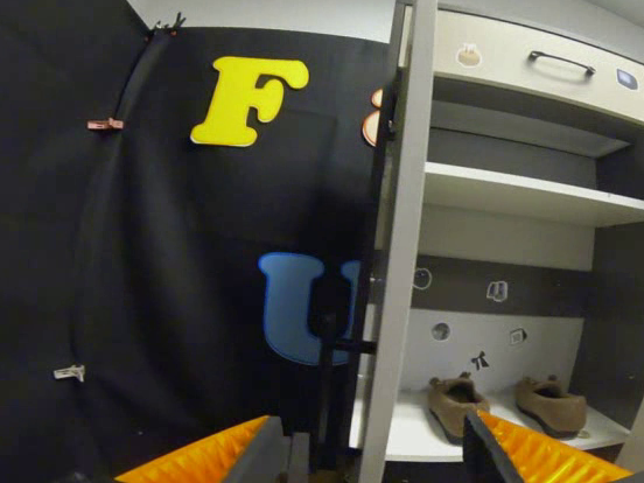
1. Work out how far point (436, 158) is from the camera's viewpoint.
about 72.6 cm
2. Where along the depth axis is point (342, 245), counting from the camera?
about 95.2 cm
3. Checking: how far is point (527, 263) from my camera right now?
about 69.7 cm
